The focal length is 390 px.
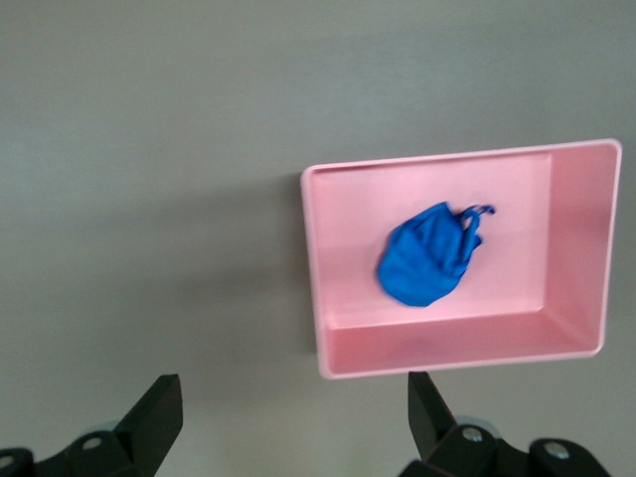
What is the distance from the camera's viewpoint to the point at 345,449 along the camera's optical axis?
0.58m

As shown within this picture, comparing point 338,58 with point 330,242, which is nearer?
point 338,58

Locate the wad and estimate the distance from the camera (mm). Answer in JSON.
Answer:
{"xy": [427, 253], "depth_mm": 484}

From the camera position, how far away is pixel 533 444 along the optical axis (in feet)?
0.33

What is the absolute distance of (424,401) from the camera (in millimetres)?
125

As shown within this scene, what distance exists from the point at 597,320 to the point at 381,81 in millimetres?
374

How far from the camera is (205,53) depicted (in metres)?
0.45

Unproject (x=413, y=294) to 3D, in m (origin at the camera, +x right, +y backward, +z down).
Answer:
(0.121, -0.497, 0.070)

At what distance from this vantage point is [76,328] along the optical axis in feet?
1.73

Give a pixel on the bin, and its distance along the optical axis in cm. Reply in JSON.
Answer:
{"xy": [315, 269], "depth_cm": 42.1}

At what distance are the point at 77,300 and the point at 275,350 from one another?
0.28 meters

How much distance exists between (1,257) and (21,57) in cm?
25.5

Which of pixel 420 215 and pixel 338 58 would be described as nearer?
pixel 338 58

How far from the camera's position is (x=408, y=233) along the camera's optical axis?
1.588 ft

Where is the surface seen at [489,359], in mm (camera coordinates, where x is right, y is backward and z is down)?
(198, -447, 139)

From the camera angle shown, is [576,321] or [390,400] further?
[390,400]

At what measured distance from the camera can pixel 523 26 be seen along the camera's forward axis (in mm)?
443

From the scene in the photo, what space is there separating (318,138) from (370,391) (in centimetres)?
36.3

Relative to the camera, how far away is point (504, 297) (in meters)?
0.53
